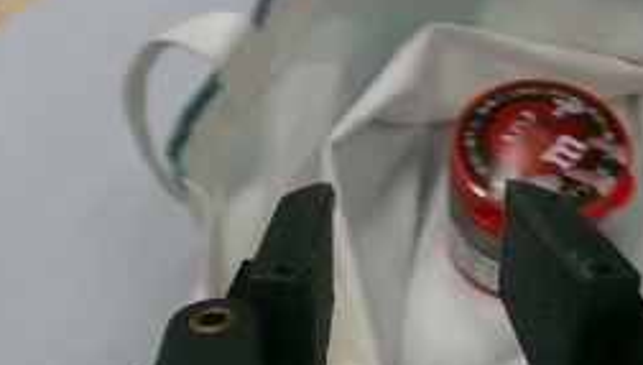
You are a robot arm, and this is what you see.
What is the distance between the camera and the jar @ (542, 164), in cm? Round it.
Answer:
The depth is 19 centimetres.
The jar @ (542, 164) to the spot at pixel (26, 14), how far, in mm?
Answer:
Roughly 399 millimetres in a straight line.
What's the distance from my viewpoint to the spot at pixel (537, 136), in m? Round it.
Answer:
Looks like 0.19 metres.
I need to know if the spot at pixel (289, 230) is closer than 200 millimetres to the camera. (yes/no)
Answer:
Yes
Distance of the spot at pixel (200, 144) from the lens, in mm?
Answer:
I'd estimate 201 millimetres.
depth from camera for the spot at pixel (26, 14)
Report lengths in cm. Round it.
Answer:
Somewhere near 43 centimetres.
